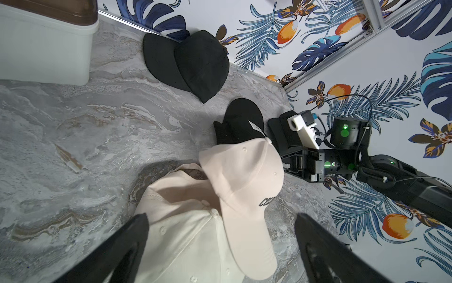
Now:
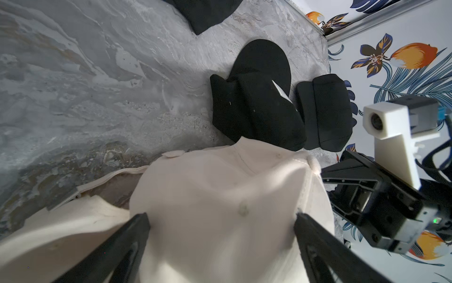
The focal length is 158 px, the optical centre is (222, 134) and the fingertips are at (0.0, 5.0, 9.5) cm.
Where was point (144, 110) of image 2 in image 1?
[183, 144]
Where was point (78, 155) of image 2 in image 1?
[158, 167]
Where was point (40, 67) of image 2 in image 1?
[142, 128]
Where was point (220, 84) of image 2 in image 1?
[219, 126]
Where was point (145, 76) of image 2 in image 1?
[182, 127]
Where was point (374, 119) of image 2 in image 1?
[292, 123]
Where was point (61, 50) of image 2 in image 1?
[149, 120]
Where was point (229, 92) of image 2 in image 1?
[223, 129]
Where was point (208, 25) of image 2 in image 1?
[209, 98]
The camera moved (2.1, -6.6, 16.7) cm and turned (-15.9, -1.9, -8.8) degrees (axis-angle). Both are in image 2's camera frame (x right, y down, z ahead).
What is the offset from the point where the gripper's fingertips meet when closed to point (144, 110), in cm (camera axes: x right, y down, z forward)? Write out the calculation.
Match in image 1: (183, 144)
Lens distortion: small
Corrected for the turn = (183, 144) rotated by (15.9, 1.9, 8.8) degrees = (190, 94)
Parallax in x = 190 - 144 = 46 px
Pixels from centre = 190 - 222 = -32 px
Depth = (focal length × move right - pixels from centre × move ahead) / parallax = (158 × 2.1 - (-32) × 16.7) / 46 = (331.8 - (-534.4)) / 46 = 866.2 / 46 = 18.8 cm
Right of the camera ≈ -9.2 cm
Down from the camera ≈ -2.6 cm
Offset = (right, down, depth) - fingertips = (-9.2, -2.6, 18.8) - (0.0, 5.0, 9.5) = (-9.2, -7.6, 9.3) cm
Is that point where the fingertips would close? no
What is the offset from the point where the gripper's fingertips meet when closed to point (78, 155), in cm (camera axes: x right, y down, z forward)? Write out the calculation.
Match in image 1: (158, 167)
Lens distortion: small
Corrected for the turn = (158, 167) rotated by (15.9, 1.9, 8.8) degrees = (164, 113)
Parallax in x = 164 - 78 = 86 px
Pixels from centre = 164 - 222 = -58 px
Depth = (focal length × move right - pixels from centre × move ahead) / parallax = (158 × 2.1 - (-58) × 16.7) / 86 = (331.8 - (-968.6)) / 86 = 1300.4 / 86 = 15.1 cm
Right of the camera = (x - centre x) × depth / focal length = (78 - 222) × 15.1 / 158 = -13.8 cm
Down from the camera = (y - centre y) × depth / focal length = (155 - 134) × 15.1 / 158 = 2.0 cm
Offset = (right, down, depth) - fingertips = (-13.8, 2.0, 15.1) - (0.0, 5.0, 9.5) = (-13.8, -3.0, 5.6) cm
Is that point where the fingertips would close? no
